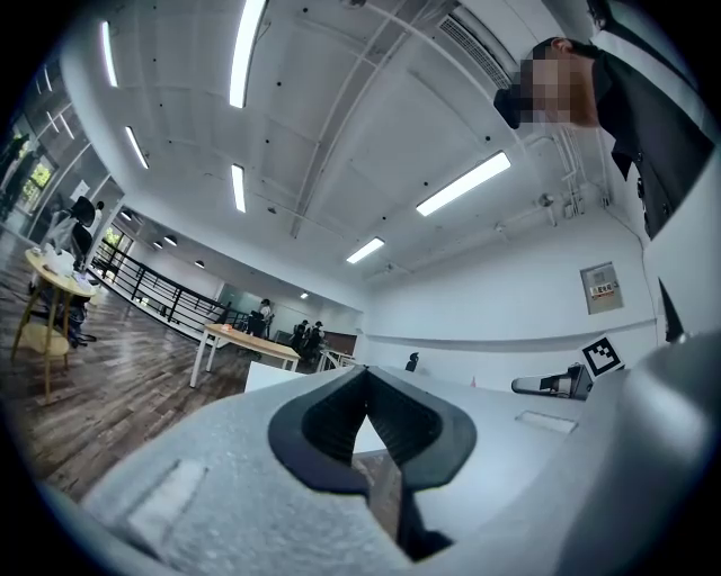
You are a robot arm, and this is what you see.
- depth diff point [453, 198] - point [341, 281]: -324 centimeters
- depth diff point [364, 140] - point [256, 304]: -330 centimeters
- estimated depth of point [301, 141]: 211 centimeters
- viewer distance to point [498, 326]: 196 centimeters
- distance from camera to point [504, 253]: 221 centimeters
